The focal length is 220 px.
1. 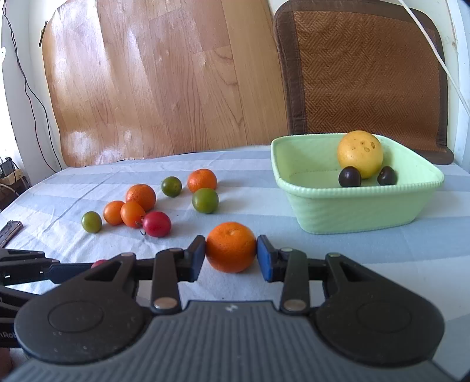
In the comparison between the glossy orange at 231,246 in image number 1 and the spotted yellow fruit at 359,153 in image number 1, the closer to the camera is the glossy orange.
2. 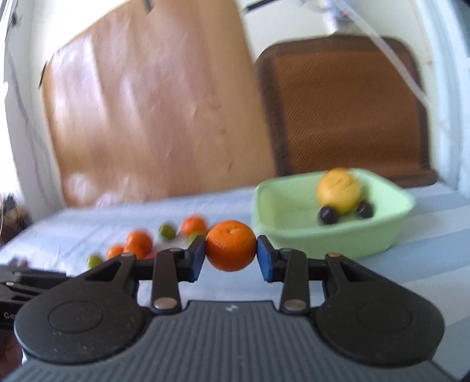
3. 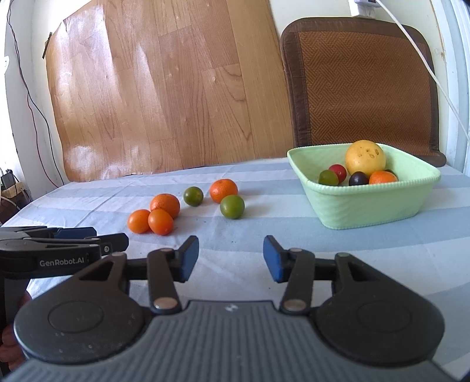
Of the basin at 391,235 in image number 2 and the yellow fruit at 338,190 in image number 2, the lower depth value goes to the basin.
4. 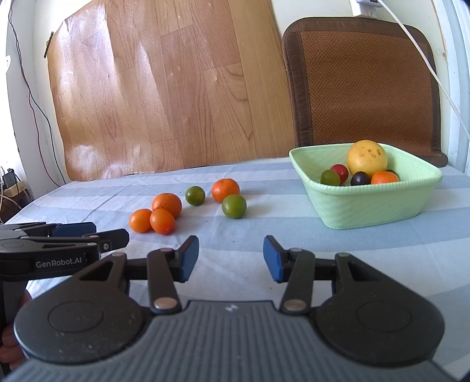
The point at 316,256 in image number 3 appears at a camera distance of 175 mm.
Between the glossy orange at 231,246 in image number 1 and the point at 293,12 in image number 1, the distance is 393 mm.
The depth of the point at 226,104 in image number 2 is 444 mm.
